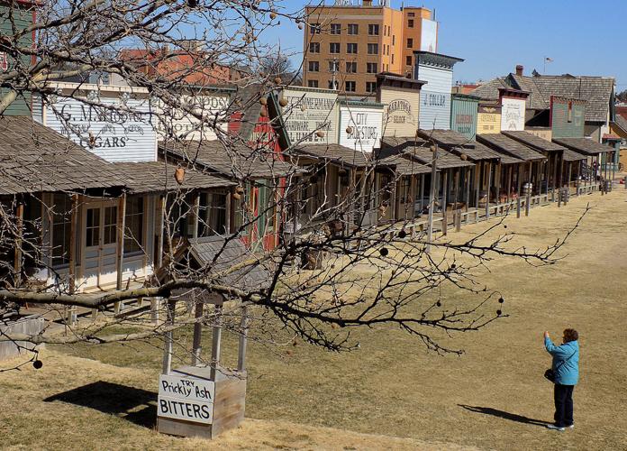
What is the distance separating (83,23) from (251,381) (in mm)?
7917

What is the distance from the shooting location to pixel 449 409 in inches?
534

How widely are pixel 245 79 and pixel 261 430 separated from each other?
5.81 m

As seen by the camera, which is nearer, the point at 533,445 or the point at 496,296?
the point at 533,445

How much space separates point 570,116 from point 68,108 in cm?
4407

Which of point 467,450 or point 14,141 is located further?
point 14,141

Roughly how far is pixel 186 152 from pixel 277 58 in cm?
135

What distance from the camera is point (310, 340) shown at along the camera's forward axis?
6441mm

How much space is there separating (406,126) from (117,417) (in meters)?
25.8

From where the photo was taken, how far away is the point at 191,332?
17.0 metres

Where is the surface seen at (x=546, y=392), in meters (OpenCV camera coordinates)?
(3.53, 2.53, 14.70)

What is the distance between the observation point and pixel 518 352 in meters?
17.2

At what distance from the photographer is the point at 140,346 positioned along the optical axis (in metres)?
16.0

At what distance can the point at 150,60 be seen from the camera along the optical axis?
303 inches

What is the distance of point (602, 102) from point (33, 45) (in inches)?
2526

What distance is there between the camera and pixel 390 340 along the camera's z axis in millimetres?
17453

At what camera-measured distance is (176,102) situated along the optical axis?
6.94m

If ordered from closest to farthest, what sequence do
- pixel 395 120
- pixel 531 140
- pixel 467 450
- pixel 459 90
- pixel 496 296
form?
pixel 467 450
pixel 496 296
pixel 395 120
pixel 531 140
pixel 459 90

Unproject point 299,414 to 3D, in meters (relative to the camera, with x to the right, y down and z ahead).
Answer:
(-0.18, 2.50, 12.84)

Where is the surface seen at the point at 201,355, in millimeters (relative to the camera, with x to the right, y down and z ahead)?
(-1703, 1977, 14727)

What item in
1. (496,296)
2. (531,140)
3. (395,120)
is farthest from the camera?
(531,140)

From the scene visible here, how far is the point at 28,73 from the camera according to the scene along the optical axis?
23.2 feet

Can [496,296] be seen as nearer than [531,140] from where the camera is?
Yes
